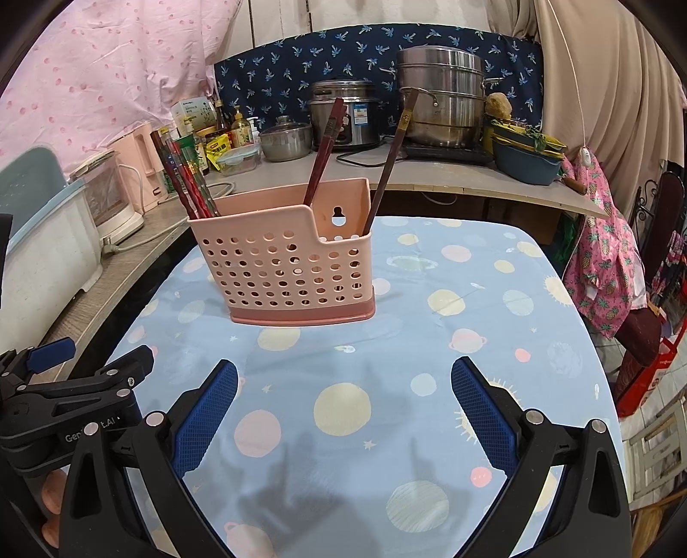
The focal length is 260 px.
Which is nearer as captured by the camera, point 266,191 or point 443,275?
point 266,191

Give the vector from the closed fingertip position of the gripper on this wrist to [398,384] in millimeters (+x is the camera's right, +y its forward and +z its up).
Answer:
(49, 109, -55)

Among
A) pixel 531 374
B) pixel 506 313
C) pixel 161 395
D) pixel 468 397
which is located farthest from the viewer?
pixel 506 313

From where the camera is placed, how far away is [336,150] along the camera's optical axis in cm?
80.9

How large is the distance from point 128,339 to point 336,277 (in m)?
0.342

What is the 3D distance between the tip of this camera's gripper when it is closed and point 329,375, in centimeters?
13.5

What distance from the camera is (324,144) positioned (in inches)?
8.66

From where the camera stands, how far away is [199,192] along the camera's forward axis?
9.97 inches

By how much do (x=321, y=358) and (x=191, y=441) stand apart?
206mm

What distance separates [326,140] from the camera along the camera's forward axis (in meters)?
0.217

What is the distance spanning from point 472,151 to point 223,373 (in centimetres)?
82.4

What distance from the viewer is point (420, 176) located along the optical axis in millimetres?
590

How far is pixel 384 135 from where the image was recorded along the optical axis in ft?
3.343

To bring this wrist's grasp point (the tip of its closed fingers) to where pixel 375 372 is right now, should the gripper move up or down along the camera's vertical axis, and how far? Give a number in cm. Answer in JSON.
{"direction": "down", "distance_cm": 4.6}

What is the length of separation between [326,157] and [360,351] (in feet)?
0.643

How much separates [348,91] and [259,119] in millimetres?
564

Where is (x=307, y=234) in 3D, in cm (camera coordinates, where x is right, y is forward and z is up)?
(-3.4, 23.4, 4.8)

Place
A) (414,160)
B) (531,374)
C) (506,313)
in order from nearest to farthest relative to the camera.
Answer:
(531,374), (506,313), (414,160)

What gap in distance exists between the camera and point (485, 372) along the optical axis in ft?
0.760

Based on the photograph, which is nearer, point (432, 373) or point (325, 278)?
point (432, 373)

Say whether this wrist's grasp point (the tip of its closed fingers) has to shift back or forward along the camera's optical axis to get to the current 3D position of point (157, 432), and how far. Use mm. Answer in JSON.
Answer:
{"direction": "back", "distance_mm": 72}

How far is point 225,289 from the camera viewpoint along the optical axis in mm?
292

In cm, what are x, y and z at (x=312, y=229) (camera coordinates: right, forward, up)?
(-2.9, 23.0, 5.2)

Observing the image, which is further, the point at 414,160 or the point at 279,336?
the point at 414,160

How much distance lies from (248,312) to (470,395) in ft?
0.906

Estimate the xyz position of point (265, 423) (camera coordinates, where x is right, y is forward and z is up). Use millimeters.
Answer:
(-74, 218, -126)

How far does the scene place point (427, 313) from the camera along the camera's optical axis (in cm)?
30.0
